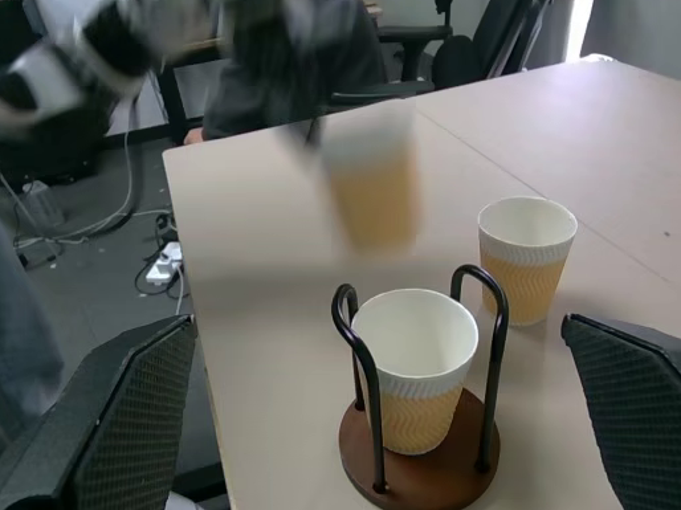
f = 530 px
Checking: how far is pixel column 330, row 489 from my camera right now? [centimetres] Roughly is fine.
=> 32 centimetres
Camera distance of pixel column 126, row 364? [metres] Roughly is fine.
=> 0.07 metres
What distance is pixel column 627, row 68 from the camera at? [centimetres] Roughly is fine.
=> 91 centimetres
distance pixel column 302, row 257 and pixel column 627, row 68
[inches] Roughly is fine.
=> 29 inches
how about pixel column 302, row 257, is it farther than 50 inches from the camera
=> no
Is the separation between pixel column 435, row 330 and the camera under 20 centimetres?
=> no
